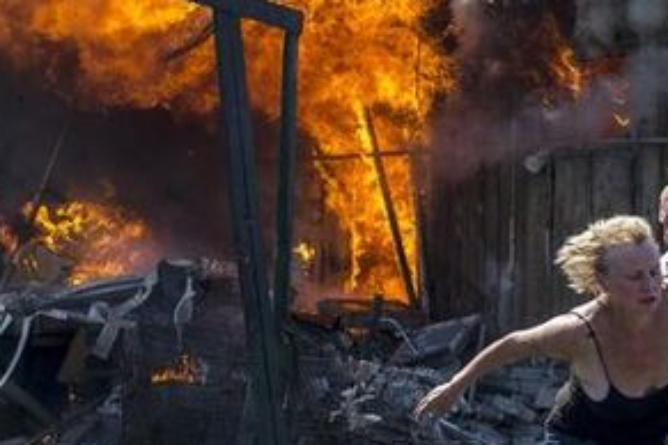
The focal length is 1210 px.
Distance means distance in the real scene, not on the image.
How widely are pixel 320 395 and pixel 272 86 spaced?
6.75 meters

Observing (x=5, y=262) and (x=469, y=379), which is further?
(x=5, y=262)

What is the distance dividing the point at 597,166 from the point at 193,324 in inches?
176

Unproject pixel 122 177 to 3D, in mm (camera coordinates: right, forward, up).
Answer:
(-2626, 15326, 562)

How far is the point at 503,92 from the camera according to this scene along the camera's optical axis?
12.3 metres

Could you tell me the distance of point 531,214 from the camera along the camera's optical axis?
39.7 feet

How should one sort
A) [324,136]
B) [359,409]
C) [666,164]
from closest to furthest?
[359,409] < [666,164] < [324,136]

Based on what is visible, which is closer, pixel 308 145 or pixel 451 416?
pixel 451 416

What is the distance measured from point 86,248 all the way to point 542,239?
599 centimetres

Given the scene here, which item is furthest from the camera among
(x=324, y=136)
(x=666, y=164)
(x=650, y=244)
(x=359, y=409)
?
(x=324, y=136)

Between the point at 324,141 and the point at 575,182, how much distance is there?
10.9ft

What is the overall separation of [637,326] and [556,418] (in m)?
0.54

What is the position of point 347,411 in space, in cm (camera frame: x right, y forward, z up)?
(9, 771, -120)

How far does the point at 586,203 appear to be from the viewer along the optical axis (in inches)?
459

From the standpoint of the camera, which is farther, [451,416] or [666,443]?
[451,416]

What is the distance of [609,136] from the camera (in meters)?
11.6

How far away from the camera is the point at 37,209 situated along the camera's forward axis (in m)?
14.7

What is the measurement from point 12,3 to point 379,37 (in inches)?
178

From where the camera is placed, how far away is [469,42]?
1233 centimetres

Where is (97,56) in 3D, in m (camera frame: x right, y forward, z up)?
(-2.76, 14.37, 1.95)

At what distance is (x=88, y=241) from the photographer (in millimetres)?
15146

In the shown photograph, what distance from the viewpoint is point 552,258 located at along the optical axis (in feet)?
39.1

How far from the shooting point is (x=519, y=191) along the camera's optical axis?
1224 centimetres
